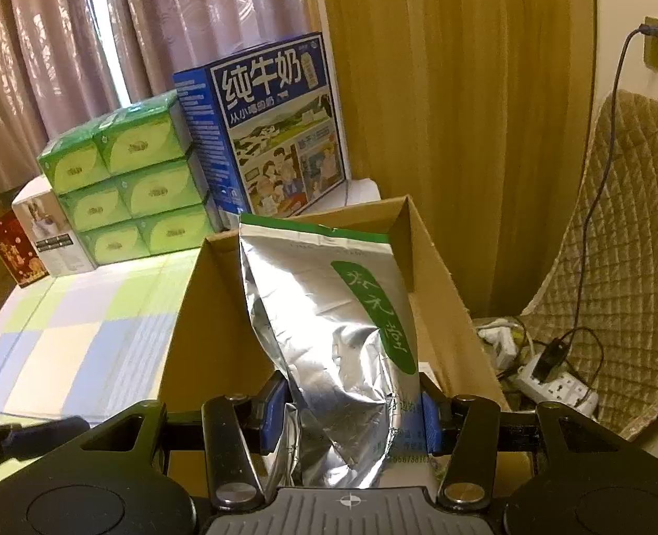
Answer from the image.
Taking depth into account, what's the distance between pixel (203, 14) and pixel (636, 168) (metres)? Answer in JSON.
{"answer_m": 1.405}
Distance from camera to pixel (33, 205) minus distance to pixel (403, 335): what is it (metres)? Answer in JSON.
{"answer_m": 0.426}
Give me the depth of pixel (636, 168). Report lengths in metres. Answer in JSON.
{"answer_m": 0.464}
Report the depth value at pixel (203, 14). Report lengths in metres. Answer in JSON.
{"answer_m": 1.165}
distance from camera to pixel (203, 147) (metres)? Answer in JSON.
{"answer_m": 0.535}
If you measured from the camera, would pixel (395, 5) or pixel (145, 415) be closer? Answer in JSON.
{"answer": "pixel (145, 415)"}
